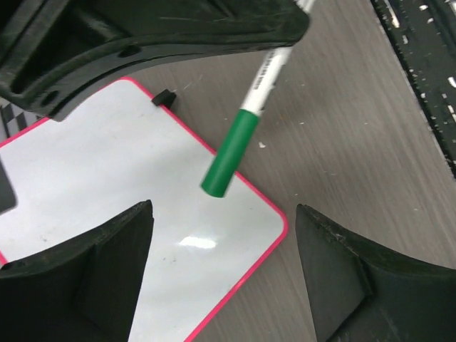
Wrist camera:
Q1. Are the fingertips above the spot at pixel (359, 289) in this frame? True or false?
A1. true

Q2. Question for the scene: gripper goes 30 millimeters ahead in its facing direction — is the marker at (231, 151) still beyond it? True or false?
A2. false

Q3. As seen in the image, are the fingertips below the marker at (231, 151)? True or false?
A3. true

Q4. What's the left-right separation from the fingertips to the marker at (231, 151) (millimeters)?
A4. 4 to the right

